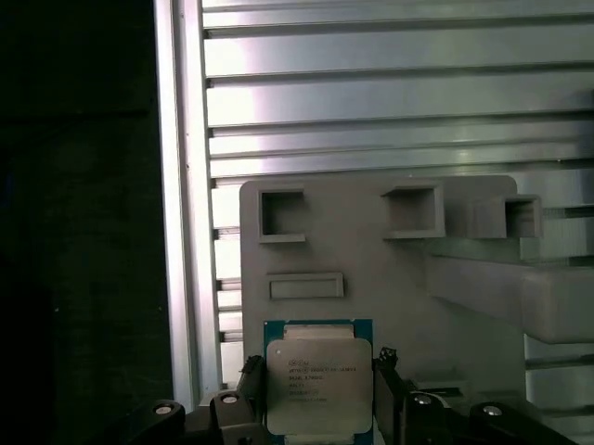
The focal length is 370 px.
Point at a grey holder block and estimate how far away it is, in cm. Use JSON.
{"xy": [415, 201], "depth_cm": 28.1}
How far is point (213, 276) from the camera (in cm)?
28.6
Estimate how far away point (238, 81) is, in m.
0.293
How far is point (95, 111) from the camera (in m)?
1.112
